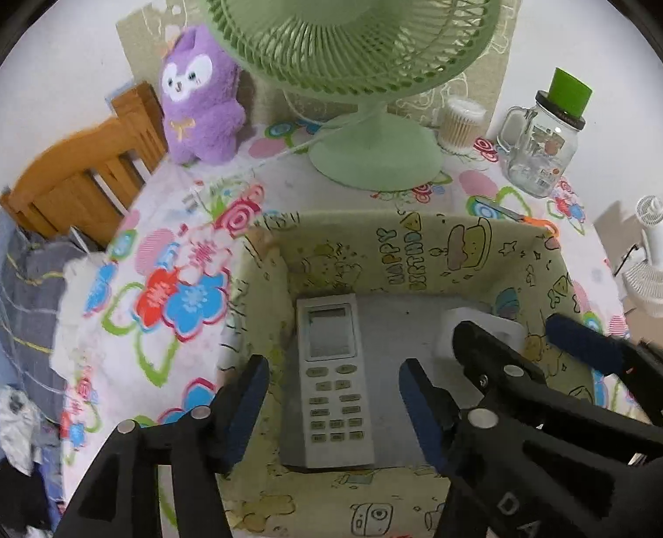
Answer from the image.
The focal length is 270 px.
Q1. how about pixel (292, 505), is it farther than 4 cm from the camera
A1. yep

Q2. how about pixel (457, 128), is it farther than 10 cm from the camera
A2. yep

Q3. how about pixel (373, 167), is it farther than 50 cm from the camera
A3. nope

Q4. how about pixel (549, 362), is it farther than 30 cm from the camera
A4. nope

